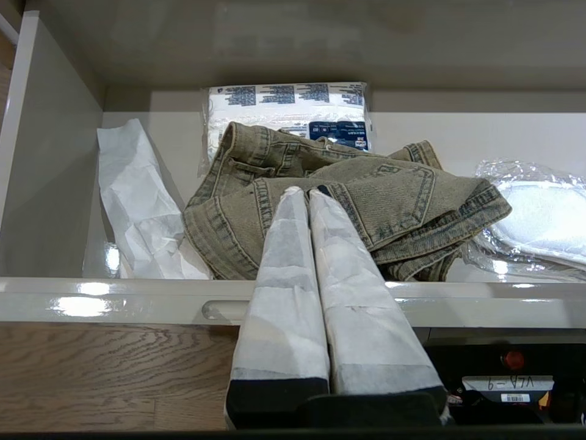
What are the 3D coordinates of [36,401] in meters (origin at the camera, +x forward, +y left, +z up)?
(0.787, 0.531, -0.377)

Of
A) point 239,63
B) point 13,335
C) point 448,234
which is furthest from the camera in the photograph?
point 13,335

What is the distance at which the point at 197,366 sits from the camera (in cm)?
81.2

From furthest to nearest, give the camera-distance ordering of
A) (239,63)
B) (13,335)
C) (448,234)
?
(13,335) → (239,63) → (448,234)

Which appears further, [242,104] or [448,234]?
[242,104]

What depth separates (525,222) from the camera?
463 mm

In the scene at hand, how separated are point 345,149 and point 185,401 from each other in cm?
62.9

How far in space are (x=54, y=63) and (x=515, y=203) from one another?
0.521m

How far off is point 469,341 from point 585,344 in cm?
17.1

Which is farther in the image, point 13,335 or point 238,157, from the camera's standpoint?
point 13,335

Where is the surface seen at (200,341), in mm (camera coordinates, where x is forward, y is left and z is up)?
(825, 195, -255)

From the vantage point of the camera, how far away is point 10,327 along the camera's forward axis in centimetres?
81.8

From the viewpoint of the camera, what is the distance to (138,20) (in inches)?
15.43

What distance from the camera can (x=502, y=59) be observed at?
1.560ft

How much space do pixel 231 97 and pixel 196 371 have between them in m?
0.579

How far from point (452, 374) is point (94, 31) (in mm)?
638

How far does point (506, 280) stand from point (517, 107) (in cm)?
23.2

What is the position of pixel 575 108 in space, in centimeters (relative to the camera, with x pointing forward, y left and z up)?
(54.4, -36.9, 14.6)

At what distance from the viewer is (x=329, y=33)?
423 mm

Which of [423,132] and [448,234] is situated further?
[423,132]

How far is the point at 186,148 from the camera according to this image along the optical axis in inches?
19.69

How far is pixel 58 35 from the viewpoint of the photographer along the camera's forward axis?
0.391 m

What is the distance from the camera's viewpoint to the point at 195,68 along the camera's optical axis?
47.6cm
